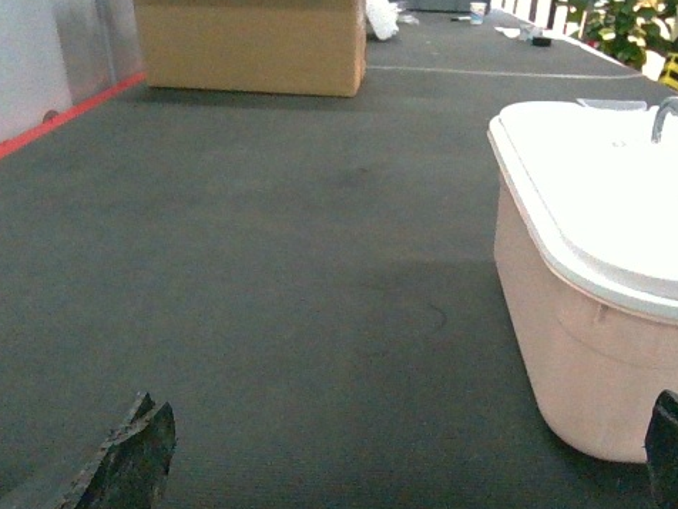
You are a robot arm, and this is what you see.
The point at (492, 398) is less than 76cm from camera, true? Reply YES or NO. YES
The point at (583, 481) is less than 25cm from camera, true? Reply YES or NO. NO
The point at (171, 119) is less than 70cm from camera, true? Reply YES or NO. NO
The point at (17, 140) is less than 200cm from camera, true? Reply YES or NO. YES
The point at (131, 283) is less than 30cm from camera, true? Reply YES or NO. NO
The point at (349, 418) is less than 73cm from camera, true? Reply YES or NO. YES
